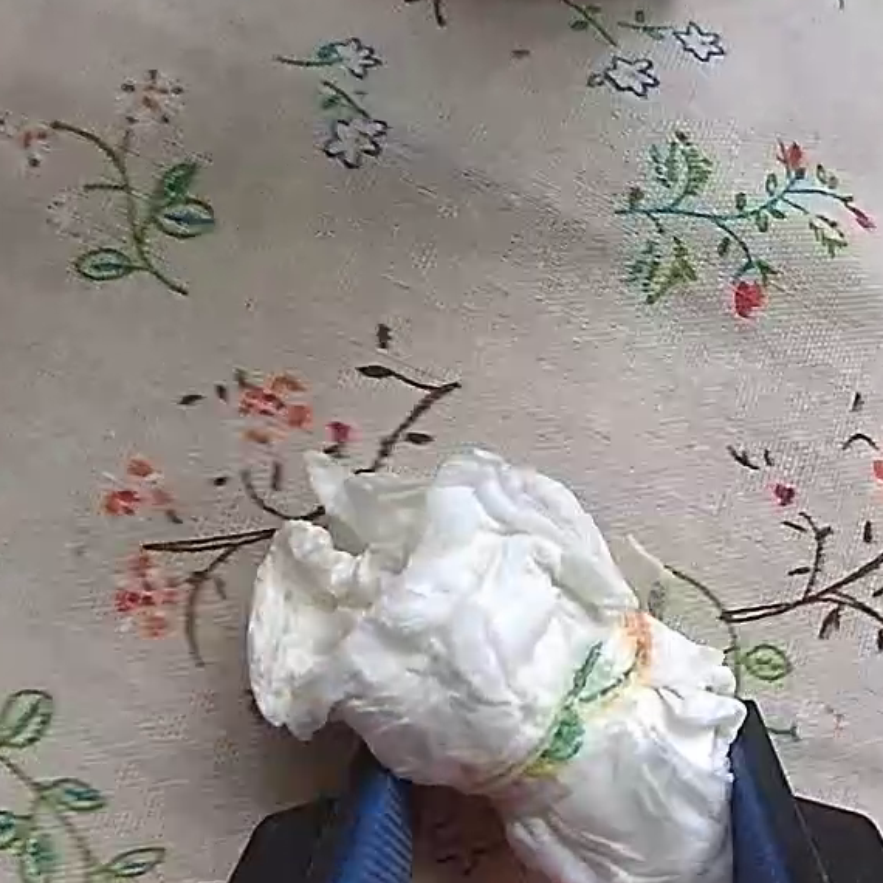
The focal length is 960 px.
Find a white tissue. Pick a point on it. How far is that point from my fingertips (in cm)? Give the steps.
Where the fingertips would meet: at (565, 750), depth ≈ 13.1 cm
White tissue: at (460, 618), depth ≈ 10.0 cm
Ahead = object depth - fingertip depth = 10.0 - 13.1 = -3.1 cm
Right of the fingertips ≈ -1.1 cm
Down from the fingertips ≈ -2.2 cm
Straight-line distance = sqrt(ahead^2 + right^2 + down^2) = sqrt((-3.1)^2 + (-1.1)^2 + (-2.2)^2) = 4.0 cm
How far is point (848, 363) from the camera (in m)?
0.159
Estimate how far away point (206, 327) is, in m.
0.127
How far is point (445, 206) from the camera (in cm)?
13.8
